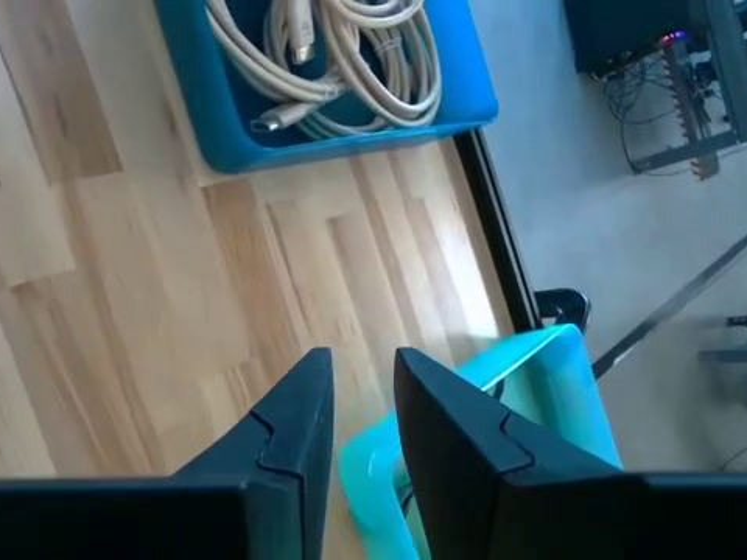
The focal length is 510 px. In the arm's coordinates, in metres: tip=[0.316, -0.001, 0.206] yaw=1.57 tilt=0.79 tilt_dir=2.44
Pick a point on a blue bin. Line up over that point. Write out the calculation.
Blue bin: at (224, 103)
Going straight down, the gripper lands at: (132, 378)
Gap right in the image ≈ 0.024 m
Gap up in the image ≈ 0.152 m
Image right, in the arm's axes = (cos(yaw), sin(yaw)) = (cos(1.57), sin(1.57)) = (0.001, 1.000)
Image up, in the arm's axes = (-sin(yaw), cos(yaw)) = (-1.000, 0.001)
Move = gap right × image right + gap up × image up = 0.024 × (0.001, 1.000) + 0.152 × (-1.000, 0.001) = (-0.152, 0.024) m
Goal = tip + move = (0.316, -0.001) + (-0.152, 0.024) = (0.164, 0.023) m
Length of the move = √((-0.152)² + 0.024²) = 0.154 m
Lined up before moving (within 0.02 m)? 0.154 ≥ 0.02, so no
